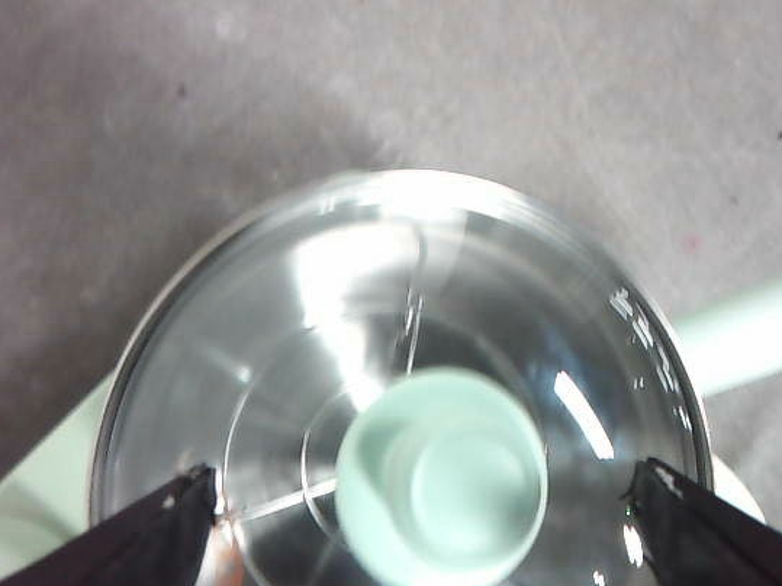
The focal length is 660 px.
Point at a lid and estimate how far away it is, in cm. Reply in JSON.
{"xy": [424, 382], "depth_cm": 14.7}
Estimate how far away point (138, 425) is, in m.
0.16
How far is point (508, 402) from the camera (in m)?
0.14
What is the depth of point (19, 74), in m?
0.30
